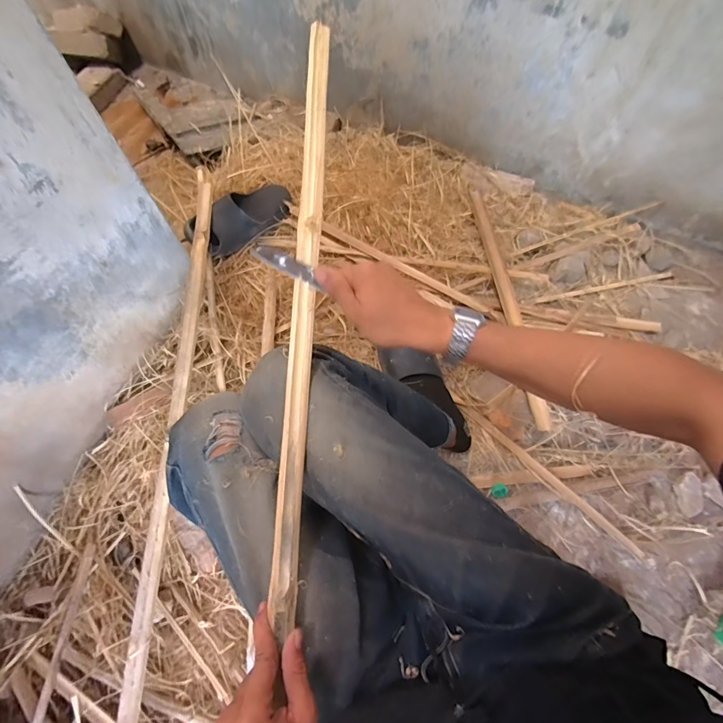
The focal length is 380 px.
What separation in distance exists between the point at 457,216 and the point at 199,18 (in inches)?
38.28

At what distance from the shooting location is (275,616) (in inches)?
14.06

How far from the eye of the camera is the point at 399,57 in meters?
0.999

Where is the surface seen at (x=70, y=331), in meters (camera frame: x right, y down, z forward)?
(-0.506, -0.052, 0.670)

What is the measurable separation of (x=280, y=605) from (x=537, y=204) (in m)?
1.122

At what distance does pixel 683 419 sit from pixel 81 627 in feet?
3.252

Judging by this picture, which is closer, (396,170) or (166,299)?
(166,299)

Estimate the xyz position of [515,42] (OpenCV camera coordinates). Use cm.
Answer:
(34.5, -71.6, 86.5)

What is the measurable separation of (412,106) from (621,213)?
2.123ft

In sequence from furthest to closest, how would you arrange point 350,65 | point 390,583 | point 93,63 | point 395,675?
point 93,63
point 350,65
point 390,583
point 395,675

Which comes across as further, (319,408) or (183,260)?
(183,260)

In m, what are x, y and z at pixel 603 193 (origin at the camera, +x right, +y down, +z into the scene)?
(0.666, -0.464, 1.059)

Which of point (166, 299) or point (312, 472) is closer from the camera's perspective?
point (312, 472)

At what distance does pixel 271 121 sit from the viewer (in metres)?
1.245

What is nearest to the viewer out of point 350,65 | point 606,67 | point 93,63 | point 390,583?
point 390,583

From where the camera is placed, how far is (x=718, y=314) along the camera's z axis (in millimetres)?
967

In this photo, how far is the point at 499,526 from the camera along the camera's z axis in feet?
1.335

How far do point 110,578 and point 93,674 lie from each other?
153mm

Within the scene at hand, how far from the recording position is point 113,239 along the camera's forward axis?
0.677m

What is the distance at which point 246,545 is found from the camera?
0.398 metres

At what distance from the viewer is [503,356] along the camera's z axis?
370 millimetres

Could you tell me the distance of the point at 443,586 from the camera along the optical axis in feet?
1.284

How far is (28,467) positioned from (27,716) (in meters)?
0.417
